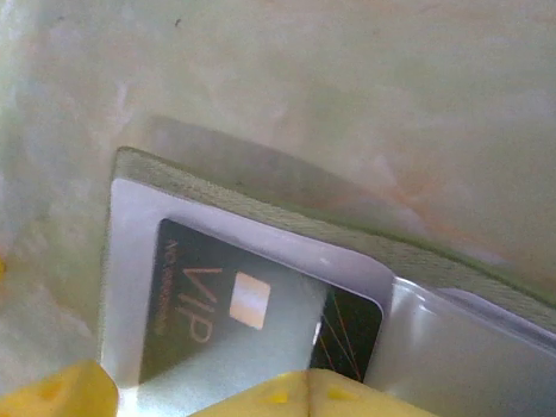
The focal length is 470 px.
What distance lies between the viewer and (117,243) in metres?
0.114

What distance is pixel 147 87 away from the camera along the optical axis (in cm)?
12.8

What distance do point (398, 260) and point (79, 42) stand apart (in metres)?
0.118

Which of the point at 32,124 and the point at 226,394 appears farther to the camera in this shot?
the point at 32,124

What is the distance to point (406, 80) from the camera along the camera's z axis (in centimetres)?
8.7

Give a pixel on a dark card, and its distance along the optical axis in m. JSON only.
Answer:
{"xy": [238, 312], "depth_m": 0.099}

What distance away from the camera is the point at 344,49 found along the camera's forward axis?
0.093 metres

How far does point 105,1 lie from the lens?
13.3cm

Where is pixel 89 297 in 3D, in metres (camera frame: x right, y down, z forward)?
(-0.063, 0.030, 0.158)

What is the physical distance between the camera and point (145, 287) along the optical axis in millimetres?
112

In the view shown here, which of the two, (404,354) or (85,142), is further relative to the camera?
(85,142)

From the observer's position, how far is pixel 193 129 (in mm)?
120

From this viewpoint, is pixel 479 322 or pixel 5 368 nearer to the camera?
pixel 479 322

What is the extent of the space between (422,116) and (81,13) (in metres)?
0.109

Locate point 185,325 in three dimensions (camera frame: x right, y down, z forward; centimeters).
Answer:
(-2.1, 2.7, 10.8)

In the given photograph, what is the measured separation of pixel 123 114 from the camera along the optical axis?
0.135 metres
